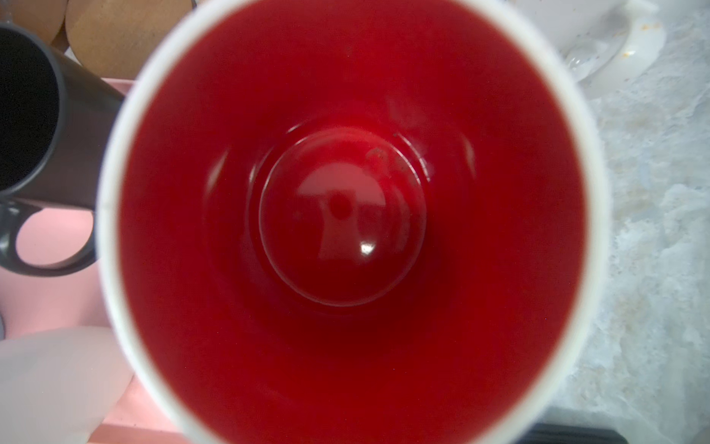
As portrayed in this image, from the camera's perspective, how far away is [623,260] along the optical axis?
22.7cm

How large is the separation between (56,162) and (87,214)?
12.3 cm

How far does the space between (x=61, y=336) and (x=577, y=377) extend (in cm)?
37.6

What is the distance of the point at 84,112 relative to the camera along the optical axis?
0.117 metres

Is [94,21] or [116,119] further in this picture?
[94,21]

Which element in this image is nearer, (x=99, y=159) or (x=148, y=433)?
(x=99, y=159)

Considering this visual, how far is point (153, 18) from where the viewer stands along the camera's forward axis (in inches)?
7.82

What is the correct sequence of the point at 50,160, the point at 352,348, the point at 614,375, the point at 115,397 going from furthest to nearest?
the point at 614,375
the point at 115,397
the point at 50,160
the point at 352,348

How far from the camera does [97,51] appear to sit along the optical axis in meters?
0.194

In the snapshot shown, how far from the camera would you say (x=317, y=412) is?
65 mm

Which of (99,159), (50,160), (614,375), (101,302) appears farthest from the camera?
(614,375)

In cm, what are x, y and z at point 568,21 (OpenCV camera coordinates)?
(12.7, -11.2, 16.5)

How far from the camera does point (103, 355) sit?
16.5cm

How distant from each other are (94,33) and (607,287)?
1.525 ft

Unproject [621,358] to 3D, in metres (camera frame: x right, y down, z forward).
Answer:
(0.210, 0.101, 0.224)

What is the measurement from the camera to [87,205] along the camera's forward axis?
144 millimetres

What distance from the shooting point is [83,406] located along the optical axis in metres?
0.145

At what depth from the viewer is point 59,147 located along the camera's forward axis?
0.108 metres

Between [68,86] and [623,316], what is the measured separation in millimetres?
391

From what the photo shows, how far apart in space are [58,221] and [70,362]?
12.3 centimetres

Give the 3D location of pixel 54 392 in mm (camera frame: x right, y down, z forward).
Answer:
(-168, 90, 129)

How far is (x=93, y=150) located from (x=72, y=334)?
0.124 meters
